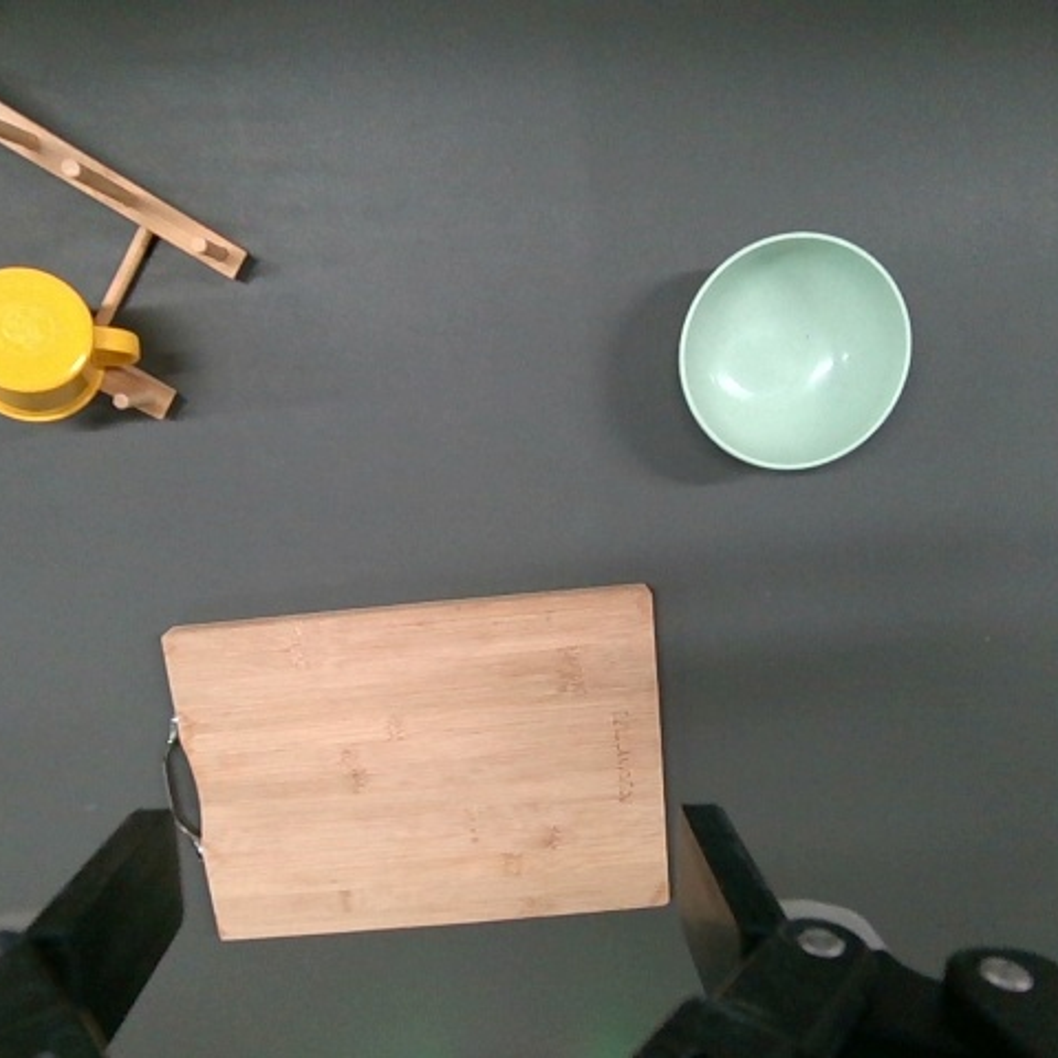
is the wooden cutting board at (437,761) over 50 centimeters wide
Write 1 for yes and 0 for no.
0

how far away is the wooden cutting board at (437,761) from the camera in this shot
23.3 inches

